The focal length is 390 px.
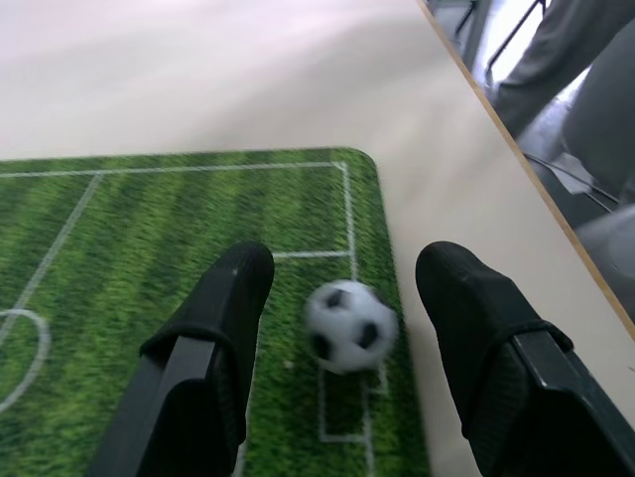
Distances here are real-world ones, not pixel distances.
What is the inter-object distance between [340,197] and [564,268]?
8.3 cm

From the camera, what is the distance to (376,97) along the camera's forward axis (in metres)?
0.22

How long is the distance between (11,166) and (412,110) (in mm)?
208

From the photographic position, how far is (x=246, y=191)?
0.17 metres

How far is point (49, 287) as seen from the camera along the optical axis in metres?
0.14

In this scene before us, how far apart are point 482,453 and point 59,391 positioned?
4.38 inches

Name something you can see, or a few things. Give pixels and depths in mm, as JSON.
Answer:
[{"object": "soccer ball", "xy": [349, 324], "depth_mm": 97}]

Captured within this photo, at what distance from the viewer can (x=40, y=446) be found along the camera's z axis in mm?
100

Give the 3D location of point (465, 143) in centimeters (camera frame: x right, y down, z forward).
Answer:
(7.0, -4.5, 18.3)

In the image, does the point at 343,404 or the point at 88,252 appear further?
the point at 88,252

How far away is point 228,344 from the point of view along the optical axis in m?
0.07

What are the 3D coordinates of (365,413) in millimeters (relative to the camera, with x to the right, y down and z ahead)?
(12, 44, 97)

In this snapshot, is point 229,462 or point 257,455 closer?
point 229,462

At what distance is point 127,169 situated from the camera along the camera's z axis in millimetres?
184

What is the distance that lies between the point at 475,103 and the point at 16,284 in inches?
8.84

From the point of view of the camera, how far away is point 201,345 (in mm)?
64

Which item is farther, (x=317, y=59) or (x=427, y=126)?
(x=317, y=59)

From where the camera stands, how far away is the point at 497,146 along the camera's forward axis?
7.09 inches
